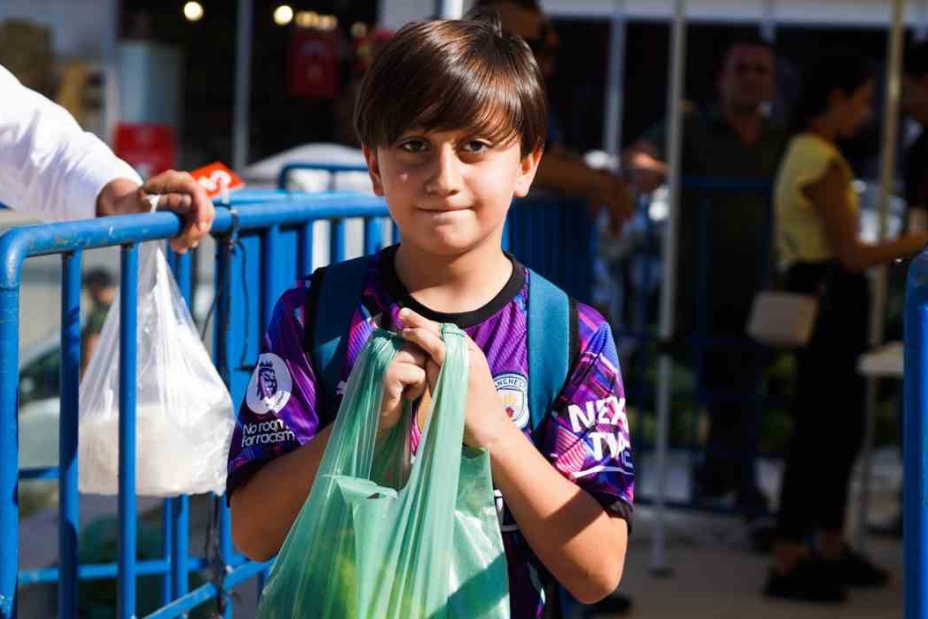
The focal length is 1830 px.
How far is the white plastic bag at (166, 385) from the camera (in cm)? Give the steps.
Endpoints: (155, 241), (155, 496)
Real span ≈ 37.8 cm
Span in pixels = 496 − 241 = 255 px
Depth = focal length × real span ÷ span in pixels = 1830 × 37.8 ÷ 255 = 271.3 cm
